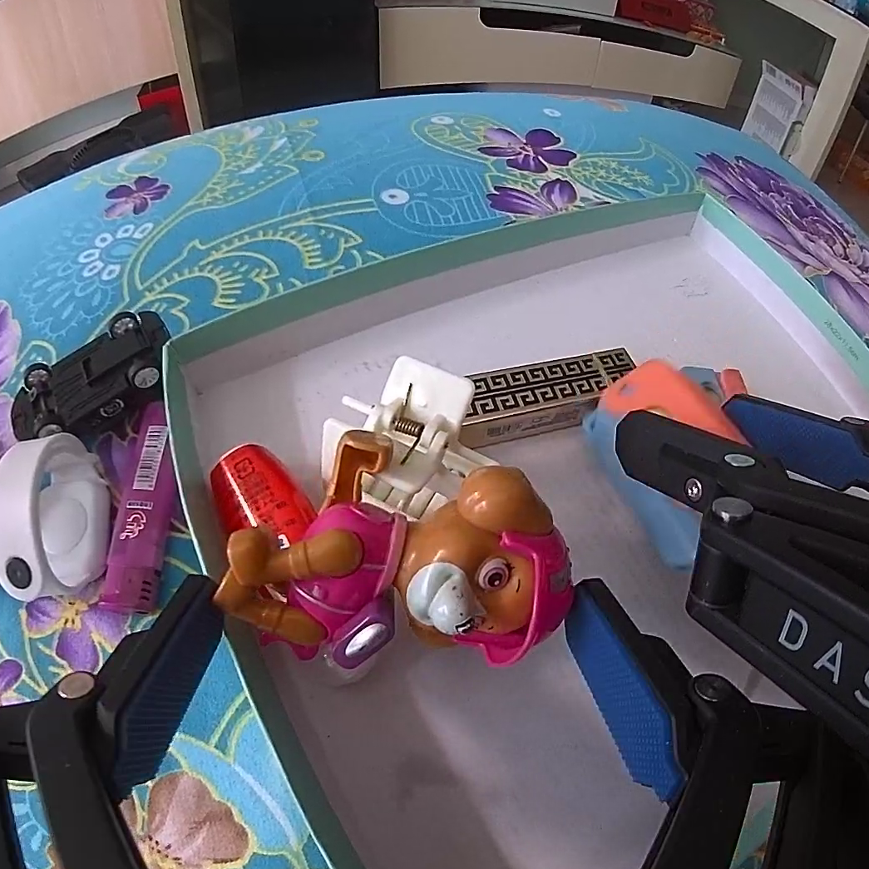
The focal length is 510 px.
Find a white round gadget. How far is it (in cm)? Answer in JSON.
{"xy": [48, 513], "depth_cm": 15.4}
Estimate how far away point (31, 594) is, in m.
0.118
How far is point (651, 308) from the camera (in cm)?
21.4
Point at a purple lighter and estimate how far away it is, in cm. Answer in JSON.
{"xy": [140, 513], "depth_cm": 15.5}
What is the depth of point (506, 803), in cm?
11.5
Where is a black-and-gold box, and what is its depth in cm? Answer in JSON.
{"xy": [547, 392], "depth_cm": 16.9}
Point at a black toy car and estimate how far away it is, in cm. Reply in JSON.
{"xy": [90, 379], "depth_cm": 16.7}
